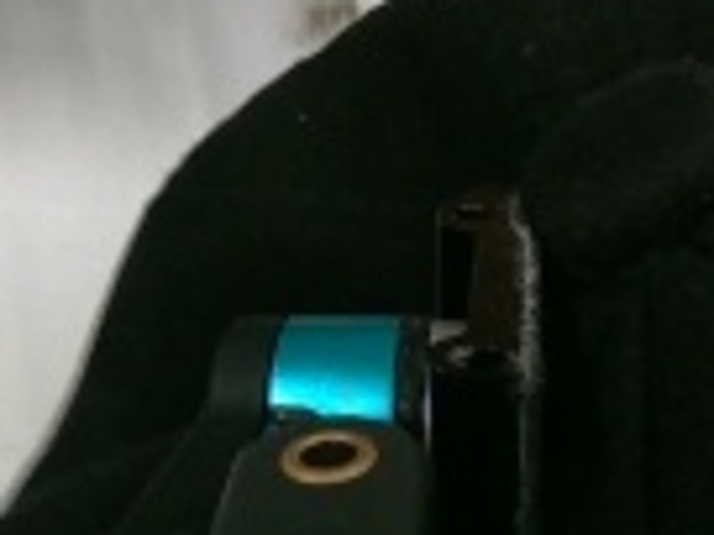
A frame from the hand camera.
Range to point (585, 354)?
(A) 55 mm (B) 32 mm (C) 95 mm
C
Range to point (690, 28)?
(A) 265 mm (B) 81 mm (C) 45 mm (D) 147 mm
D
Range to point (711, 364)?
(A) 50 mm (B) 89 mm
B
Range to point (28, 39)?
(A) 167 mm (B) 562 mm (C) 251 mm (D) 375 mm
D
Range to point (370, 217)?
(A) 52 mm (B) 103 mm (C) 146 mm (D) 73 mm
C
Range to point (711, 97)?
(A) 115 mm (B) 191 mm (C) 522 mm (D) 316 mm
A
Camera-to-point (627, 13) range?
(A) 45 mm (B) 25 mm (C) 151 mm (D) 83 mm
C
distance from point (711, 364) to point (585, 354)? (in millimetres)
11 mm.
